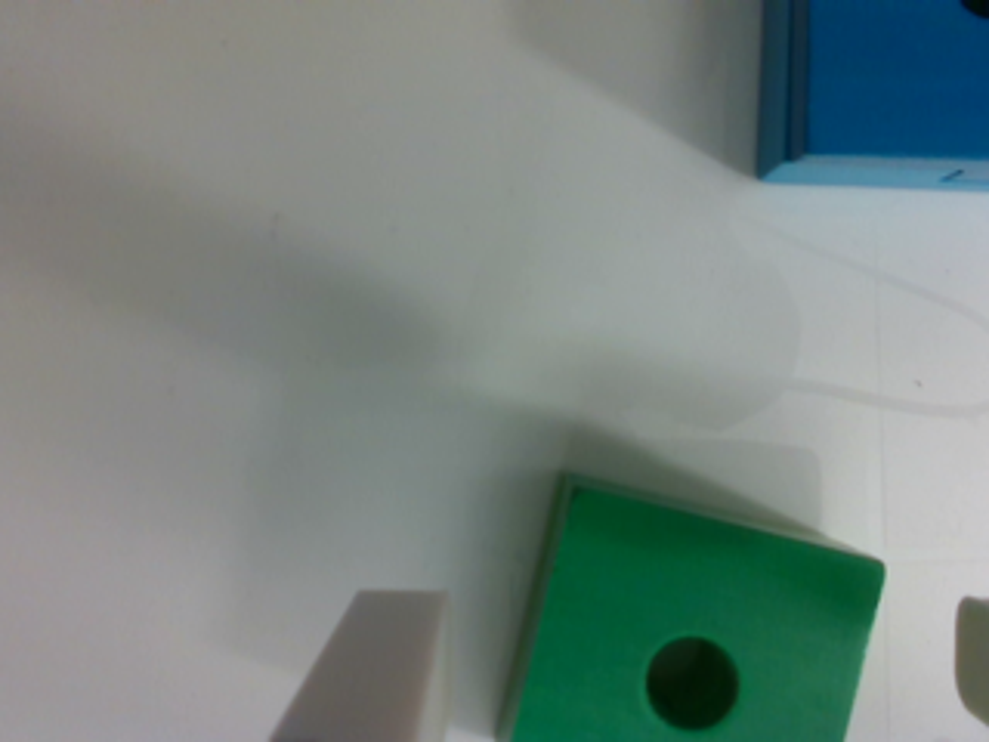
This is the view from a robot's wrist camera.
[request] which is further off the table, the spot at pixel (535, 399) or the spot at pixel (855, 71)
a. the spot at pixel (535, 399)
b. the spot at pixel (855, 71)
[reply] b
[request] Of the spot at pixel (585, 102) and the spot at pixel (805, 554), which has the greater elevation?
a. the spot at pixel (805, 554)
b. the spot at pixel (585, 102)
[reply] a
